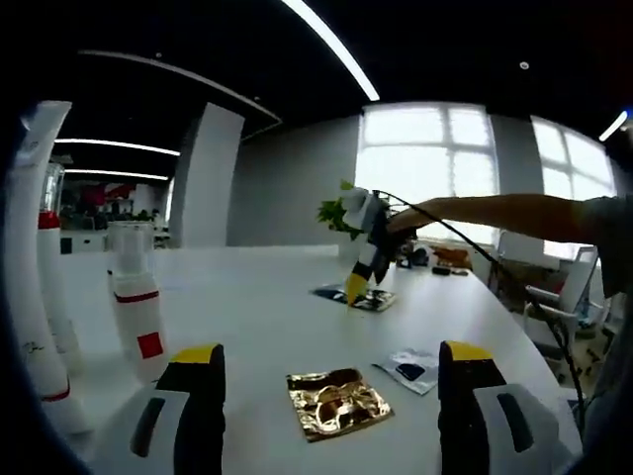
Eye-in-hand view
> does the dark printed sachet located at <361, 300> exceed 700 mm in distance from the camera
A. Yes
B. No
B. No
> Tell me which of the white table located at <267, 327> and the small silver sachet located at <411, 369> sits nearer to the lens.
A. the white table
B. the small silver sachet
B. the small silver sachet
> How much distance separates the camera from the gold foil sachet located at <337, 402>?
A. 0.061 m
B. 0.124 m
B. 0.124 m
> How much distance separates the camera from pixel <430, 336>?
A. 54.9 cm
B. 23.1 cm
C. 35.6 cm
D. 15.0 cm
B. 23.1 cm
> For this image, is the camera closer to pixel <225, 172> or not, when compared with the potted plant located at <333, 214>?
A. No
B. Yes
A. No
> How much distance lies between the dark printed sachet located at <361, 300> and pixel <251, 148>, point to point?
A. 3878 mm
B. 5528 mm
A. 3878 mm
